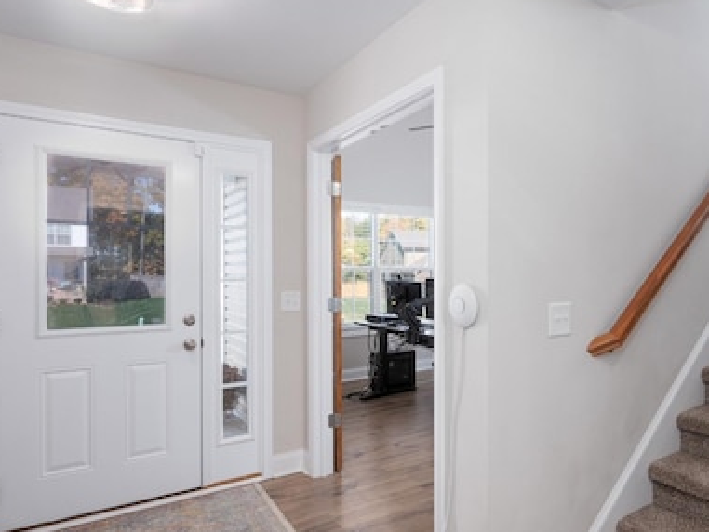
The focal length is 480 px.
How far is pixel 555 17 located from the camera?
6.11 ft

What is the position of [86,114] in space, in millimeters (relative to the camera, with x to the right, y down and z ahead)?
(-1393, -794, 2735)

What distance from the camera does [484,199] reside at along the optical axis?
1685 mm

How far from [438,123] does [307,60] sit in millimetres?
1129

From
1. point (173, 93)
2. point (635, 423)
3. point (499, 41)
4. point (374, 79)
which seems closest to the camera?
point (499, 41)

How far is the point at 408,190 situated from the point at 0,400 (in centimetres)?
468

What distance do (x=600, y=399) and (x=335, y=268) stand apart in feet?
5.83

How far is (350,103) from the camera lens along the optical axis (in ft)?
8.74

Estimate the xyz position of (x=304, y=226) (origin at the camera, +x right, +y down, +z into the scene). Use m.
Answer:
(-0.31, -0.26, 3.23)

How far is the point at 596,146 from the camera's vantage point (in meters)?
1.95

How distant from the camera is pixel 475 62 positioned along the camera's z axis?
1760mm

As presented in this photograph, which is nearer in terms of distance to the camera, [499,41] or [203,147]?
[499,41]

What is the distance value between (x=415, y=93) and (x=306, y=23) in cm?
68

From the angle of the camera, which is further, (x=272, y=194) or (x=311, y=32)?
(x=272, y=194)

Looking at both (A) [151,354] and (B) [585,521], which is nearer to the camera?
(B) [585,521]

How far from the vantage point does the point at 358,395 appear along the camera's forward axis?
505 centimetres

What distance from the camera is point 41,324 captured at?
2.61 meters

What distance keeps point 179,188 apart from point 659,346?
2727mm

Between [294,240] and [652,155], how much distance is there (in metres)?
2.11

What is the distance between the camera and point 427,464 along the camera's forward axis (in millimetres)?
3185

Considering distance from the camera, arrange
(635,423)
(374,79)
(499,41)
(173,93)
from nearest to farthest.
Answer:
(499,41)
(635,423)
(374,79)
(173,93)

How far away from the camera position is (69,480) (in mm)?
2629

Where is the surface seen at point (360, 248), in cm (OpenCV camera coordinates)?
(11, -21, 612)
